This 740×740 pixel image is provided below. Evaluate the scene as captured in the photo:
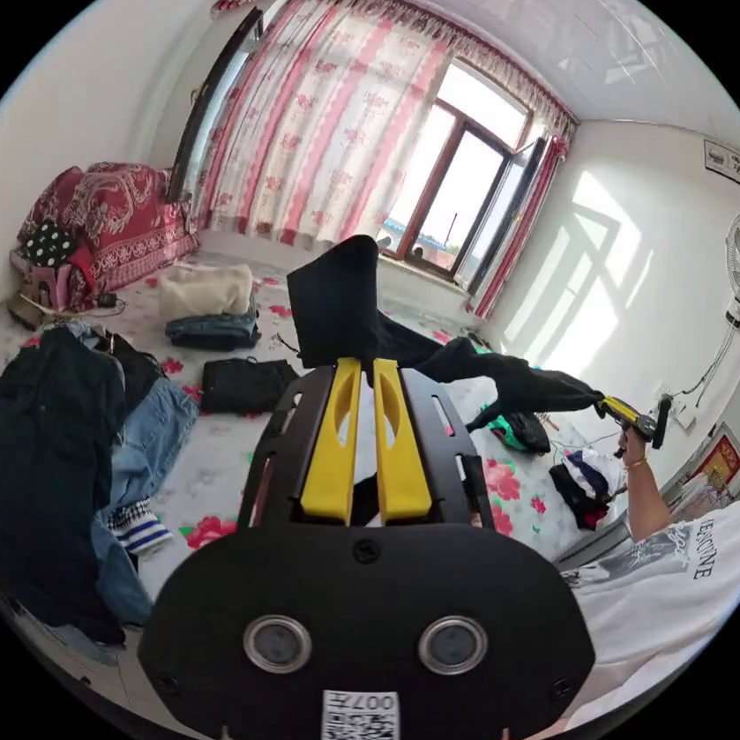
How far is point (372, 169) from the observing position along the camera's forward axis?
1481 millimetres

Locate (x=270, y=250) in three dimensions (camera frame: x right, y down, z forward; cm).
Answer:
(-80.8, -95.2, 176.4)

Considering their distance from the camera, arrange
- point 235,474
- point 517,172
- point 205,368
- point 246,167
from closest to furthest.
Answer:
point 235,474
point 205,368
point 246,167
point 517,172

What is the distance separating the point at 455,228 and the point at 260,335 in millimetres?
2252

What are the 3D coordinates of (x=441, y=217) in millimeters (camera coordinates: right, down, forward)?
(720, -1527, 2145)

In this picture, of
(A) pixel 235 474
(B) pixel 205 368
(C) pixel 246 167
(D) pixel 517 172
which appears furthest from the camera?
(D) pixel 517 172

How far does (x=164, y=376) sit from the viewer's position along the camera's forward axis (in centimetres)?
59.0

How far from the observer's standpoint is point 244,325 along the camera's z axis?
87.1cm

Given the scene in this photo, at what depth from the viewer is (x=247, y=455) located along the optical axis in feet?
1.934

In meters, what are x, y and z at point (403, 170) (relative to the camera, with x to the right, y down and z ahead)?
(0.256, -1.522, 1.517)

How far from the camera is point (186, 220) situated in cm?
134.0

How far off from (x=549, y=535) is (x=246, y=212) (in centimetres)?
259.9

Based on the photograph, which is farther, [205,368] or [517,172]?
[517,172]

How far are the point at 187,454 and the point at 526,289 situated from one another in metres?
2.741

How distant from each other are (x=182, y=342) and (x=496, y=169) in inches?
121.07

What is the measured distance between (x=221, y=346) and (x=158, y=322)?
37.5 cm

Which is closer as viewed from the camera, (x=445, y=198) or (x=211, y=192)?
(x=211, y=192)

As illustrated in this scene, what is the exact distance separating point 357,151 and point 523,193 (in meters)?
1.346

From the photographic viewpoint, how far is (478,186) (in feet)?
6.512

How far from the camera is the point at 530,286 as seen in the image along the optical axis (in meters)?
2.032

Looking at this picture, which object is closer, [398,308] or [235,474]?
[235,474]

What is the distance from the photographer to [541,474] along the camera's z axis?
3.214 ft

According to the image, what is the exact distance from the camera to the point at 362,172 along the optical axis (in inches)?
59.29
